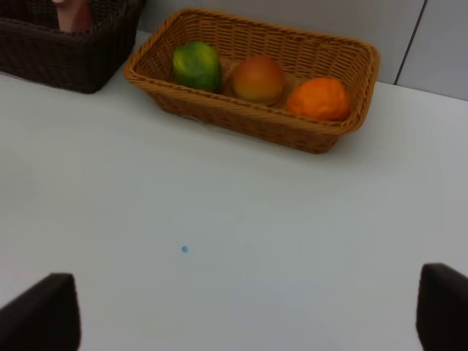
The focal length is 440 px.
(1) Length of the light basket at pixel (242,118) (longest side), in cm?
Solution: 28.2 cm
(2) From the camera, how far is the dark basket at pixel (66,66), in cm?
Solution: 54.3 cm
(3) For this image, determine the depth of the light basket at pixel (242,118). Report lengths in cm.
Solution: 51.5 cm
